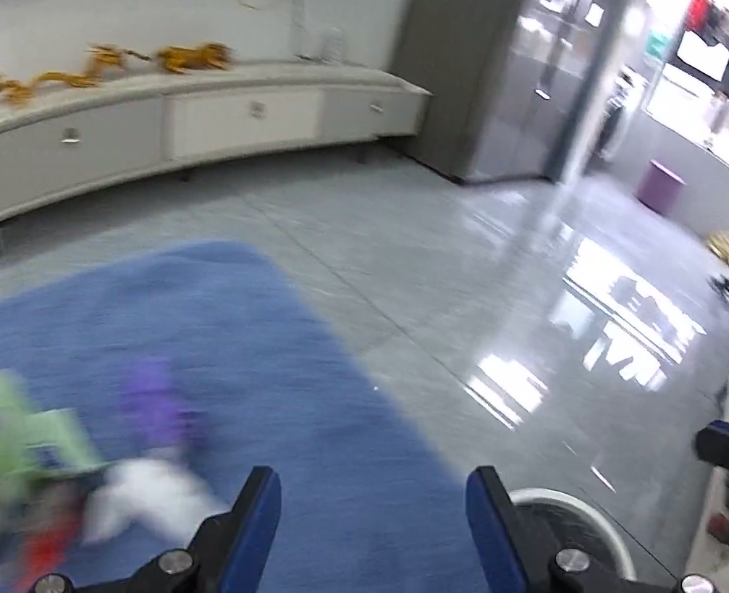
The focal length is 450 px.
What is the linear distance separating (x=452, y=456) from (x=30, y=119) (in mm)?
1390

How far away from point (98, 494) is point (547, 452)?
945 millimetres

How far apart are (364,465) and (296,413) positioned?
55 millimetres

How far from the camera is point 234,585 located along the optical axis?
0.069 meters

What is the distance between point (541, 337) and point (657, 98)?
3.187m

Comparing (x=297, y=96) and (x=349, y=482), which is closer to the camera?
(x=349, y=482)

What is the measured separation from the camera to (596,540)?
0.465 metres

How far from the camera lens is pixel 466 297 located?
1.308 meters

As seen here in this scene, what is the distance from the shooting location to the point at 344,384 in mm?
304

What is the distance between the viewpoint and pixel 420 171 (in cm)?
206.3

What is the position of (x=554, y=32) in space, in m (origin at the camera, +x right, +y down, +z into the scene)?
(0.872, -1.290, 1.707)

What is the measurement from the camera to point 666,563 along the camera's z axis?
2.292 feet

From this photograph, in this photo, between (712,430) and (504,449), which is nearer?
(712,430)

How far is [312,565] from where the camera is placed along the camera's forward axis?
0.200 m

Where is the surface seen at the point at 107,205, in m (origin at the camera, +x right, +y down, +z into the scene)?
(-0.872, -0.339, 1.319)

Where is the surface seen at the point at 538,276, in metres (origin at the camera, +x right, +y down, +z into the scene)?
(0.635, -0.087, 1.540)

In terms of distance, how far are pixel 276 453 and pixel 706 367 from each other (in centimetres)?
184.6

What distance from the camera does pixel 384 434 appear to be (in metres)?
0.278

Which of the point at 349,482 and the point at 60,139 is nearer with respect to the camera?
the point at 349,482

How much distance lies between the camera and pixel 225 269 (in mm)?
372

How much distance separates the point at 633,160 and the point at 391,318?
3.279 metres

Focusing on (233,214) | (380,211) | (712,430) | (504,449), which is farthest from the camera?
(380,211)

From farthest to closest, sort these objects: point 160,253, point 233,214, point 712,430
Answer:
1. point 233,214
2. point 160,253
3. point 712,430
